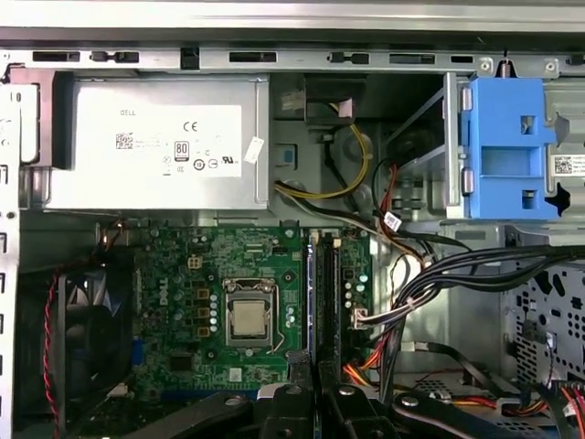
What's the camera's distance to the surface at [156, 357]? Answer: I'd estimate 34.9 cm.
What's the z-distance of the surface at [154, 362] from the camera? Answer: Looks like 34.9 cm.
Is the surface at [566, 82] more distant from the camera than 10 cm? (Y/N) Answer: Y
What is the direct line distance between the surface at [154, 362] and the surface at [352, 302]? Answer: Best guess: 20.0 cm.
